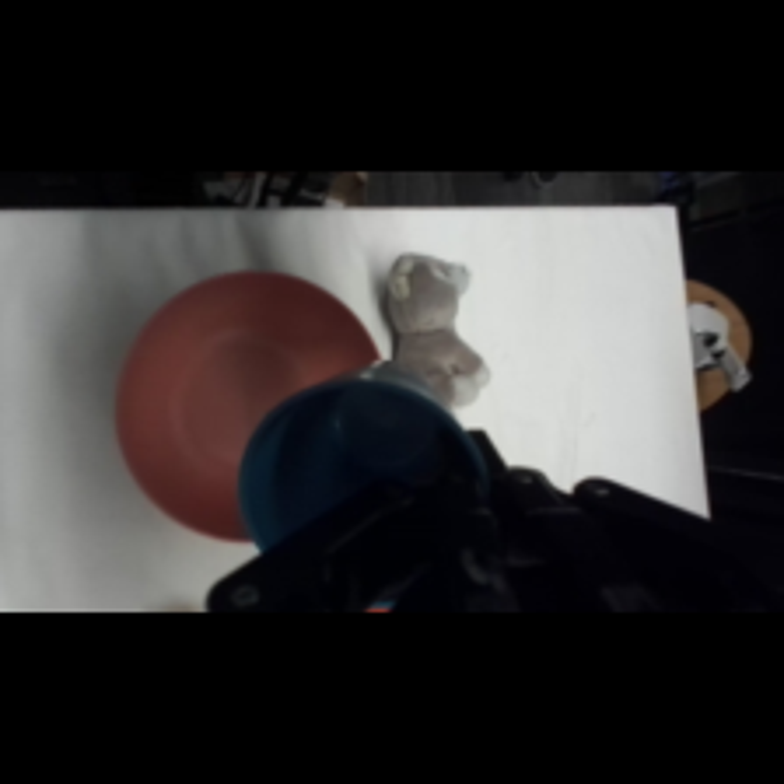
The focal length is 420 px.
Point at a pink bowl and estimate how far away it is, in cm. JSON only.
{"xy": [201, 393], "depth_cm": 30.8}
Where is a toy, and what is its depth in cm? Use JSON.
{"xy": [428, 330], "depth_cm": 34.8}
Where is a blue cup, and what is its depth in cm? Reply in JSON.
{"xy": [358, 460], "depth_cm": 20.4}
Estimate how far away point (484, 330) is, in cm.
43.2
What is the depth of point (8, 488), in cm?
26.1
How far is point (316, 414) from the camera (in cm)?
18.5
